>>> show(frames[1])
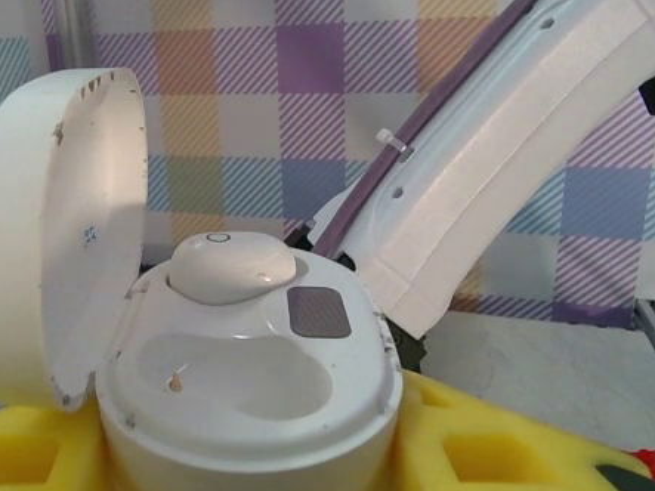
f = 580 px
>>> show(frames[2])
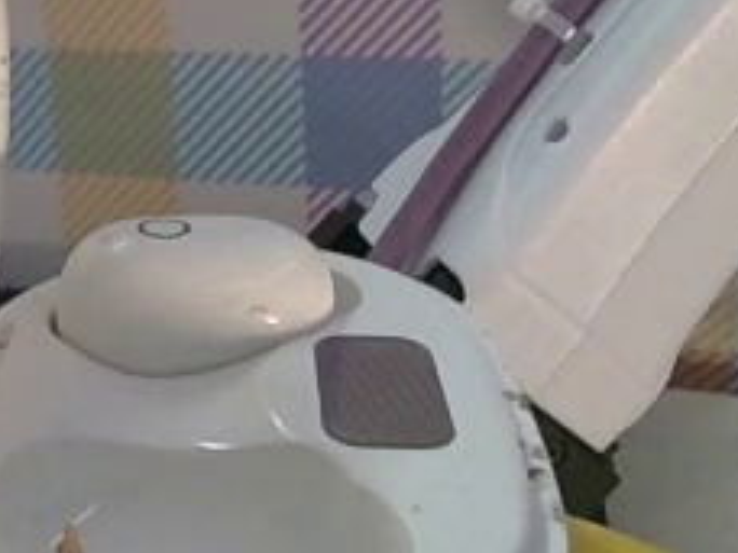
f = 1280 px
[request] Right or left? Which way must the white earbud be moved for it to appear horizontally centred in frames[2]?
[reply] right
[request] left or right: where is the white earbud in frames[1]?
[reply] left
